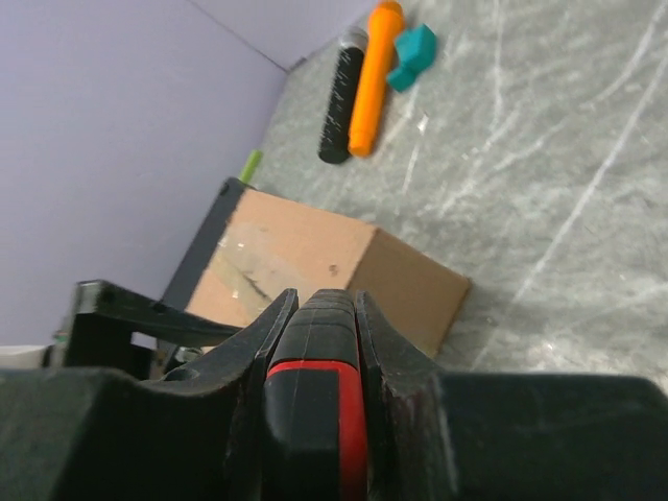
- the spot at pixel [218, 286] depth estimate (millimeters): 415
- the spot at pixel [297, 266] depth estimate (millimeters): 308
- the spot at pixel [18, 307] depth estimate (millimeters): 662
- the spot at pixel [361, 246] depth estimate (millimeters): 256
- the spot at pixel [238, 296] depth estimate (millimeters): 368
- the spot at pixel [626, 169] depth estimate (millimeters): 254
